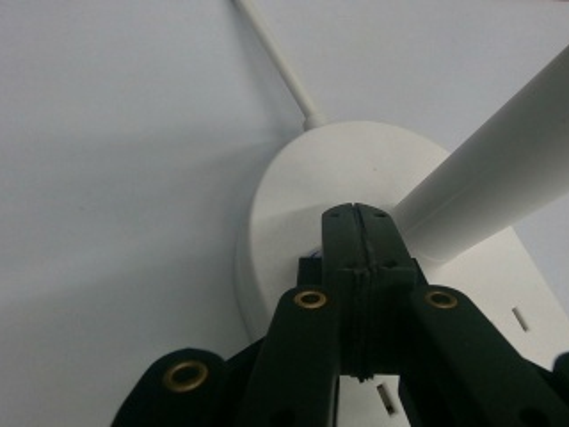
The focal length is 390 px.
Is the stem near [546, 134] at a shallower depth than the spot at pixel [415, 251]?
Yes
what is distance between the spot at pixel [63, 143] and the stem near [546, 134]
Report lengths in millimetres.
Roughly 146 millimetres in a straight line.
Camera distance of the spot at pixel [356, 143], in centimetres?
13.5 centimetres or so.
